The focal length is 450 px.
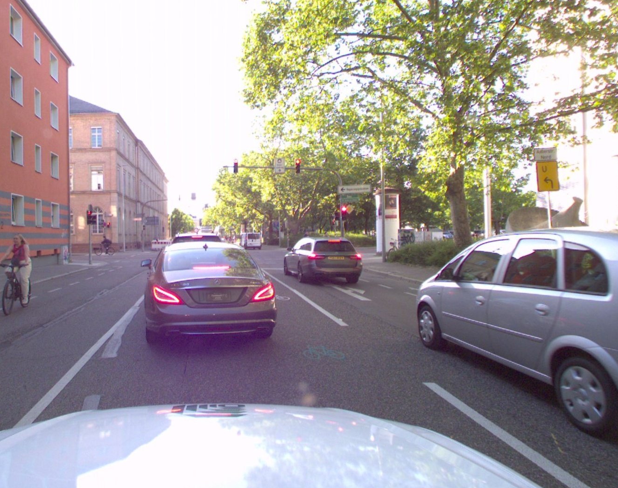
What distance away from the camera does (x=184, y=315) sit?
5.46 metres

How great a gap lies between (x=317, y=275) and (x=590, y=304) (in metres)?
10.7

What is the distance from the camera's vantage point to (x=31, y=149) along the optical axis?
761 inches

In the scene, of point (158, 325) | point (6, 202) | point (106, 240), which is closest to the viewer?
point (158, 325)

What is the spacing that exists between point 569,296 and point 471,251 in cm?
173

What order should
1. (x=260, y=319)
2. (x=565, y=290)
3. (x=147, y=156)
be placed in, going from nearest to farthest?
(x=565, y=290)
(x=260, y=319)
(x=147, y=156)

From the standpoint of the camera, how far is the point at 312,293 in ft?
39.5

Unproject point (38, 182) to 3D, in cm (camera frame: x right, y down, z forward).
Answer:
(-1349, -301, 2001)

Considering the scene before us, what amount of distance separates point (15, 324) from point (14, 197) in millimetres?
13651

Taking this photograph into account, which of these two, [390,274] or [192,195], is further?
[192,195]

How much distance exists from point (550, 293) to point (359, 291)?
8.47 m

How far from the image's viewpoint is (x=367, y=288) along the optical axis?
13.7 m

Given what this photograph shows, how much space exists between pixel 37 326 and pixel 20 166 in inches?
562

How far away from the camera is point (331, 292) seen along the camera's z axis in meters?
12.4

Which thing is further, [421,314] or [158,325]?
[421,314]

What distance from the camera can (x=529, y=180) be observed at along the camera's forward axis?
179 ft

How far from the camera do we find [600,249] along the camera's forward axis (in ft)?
13.9

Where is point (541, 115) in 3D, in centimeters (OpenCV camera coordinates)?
(817, -472, 1922)

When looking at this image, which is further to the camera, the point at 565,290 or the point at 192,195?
the point at 192,195

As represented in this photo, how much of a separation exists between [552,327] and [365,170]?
152ft

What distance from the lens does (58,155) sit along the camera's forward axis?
907 inches

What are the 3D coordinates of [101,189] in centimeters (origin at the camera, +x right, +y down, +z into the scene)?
(-2059, -528, 4104)

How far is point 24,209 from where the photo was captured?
60.1ft
